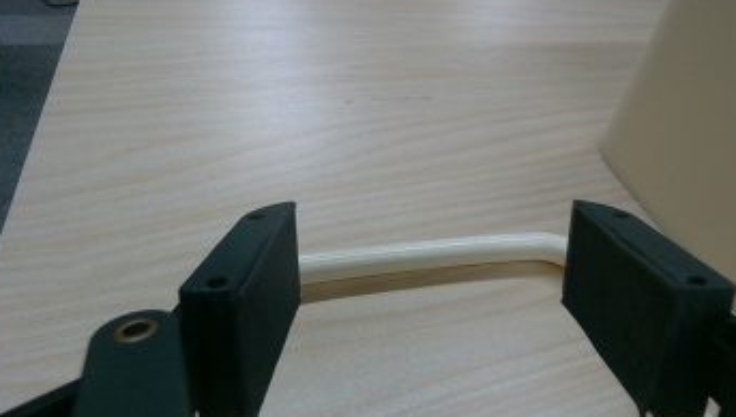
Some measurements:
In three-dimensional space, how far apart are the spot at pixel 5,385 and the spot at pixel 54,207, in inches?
Approximately 3.0 inches.
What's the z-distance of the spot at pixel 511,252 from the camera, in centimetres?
Approximately 19.7 centimetres.
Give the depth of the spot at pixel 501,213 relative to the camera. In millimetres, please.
Approximately 218 millimetres.
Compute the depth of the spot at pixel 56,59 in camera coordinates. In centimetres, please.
Approximately 136.9 centimetres.
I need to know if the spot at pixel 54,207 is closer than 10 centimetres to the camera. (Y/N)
N.
